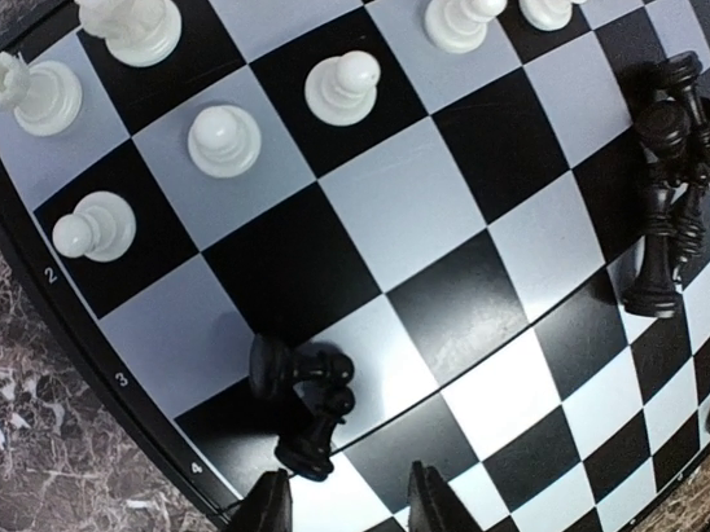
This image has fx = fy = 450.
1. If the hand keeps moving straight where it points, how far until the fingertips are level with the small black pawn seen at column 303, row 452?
8 mm
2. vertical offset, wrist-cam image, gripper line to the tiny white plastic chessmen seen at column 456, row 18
up by 99 mm
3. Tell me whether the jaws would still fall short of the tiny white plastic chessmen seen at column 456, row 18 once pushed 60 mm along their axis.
no
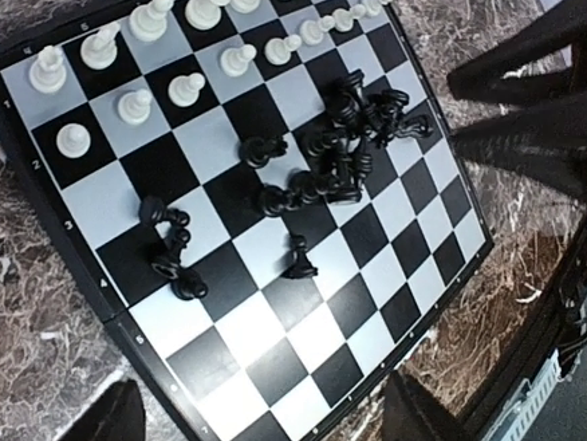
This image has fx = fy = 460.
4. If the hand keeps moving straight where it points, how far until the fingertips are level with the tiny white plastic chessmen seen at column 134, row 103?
137 mm
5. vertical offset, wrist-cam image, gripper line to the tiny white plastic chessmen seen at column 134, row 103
up by 26 mm
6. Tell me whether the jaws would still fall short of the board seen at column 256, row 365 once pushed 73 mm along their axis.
yes
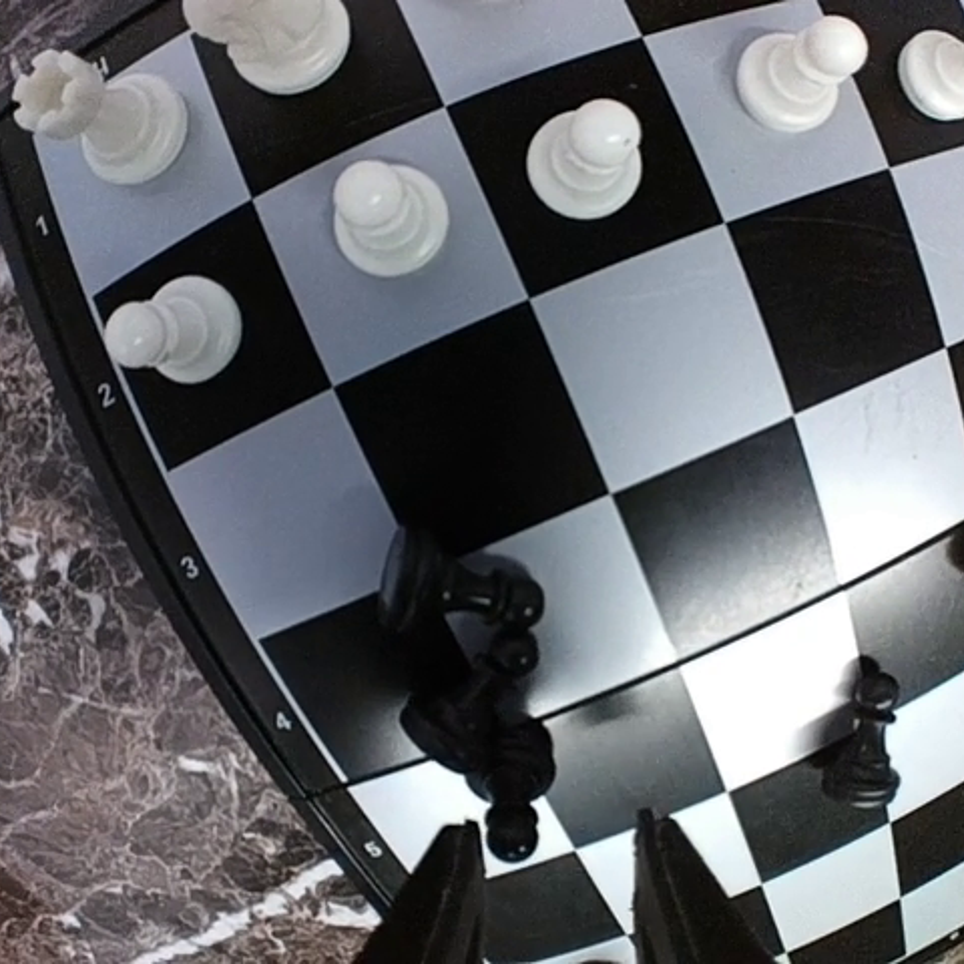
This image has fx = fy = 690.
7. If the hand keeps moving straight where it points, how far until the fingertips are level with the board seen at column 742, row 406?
36 mm
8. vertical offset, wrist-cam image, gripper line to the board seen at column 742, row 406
up by 56 mm
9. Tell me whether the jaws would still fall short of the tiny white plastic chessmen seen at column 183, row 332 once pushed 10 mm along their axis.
yes
